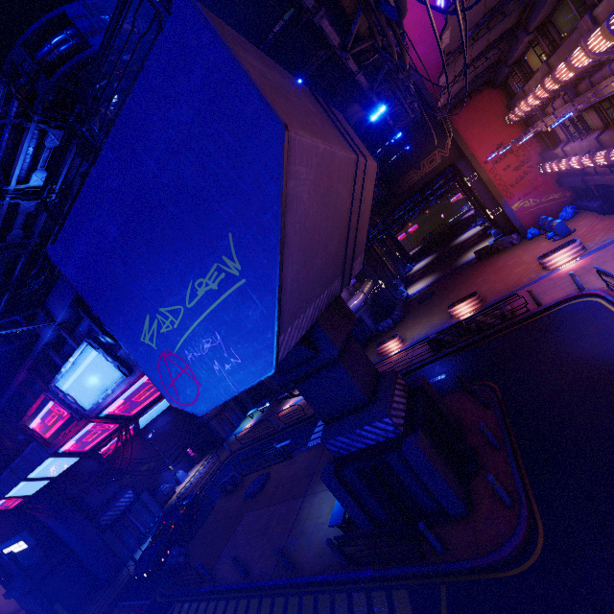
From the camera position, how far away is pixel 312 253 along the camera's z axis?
26.0 ft

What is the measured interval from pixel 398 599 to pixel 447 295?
2312 cm

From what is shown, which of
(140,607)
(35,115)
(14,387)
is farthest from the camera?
(140,607)

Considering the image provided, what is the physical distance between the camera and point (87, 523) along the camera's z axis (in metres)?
22.7

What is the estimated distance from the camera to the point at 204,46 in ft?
16.8

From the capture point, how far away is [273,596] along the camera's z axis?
461 inches

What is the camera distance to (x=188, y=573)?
1650 cm

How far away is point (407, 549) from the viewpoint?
962cm

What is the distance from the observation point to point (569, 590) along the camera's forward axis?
664 centimetres

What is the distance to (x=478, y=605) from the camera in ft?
24.4

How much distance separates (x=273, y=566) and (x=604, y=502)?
1178 cm

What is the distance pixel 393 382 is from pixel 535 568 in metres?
5.77

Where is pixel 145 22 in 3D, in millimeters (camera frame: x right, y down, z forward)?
(-5566, -9794, 10570)

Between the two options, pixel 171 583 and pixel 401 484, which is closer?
pixel 401 484

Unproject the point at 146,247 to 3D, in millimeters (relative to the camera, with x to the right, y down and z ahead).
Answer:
(-3727, -1369, 7121)

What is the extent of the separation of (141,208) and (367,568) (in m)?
12.4

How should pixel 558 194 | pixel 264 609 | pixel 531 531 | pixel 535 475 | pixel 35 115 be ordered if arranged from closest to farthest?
pixel 531 531
pixel 535 475
pixel 264 609
pixel 35 115
pixel 558 194

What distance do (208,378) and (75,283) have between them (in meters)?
4.67

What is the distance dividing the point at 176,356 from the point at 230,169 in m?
4.94

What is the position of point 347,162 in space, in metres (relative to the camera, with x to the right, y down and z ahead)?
(1.23, -4.36, 9.27)

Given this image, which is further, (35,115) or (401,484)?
(35,115)

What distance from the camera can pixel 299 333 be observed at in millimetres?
8328
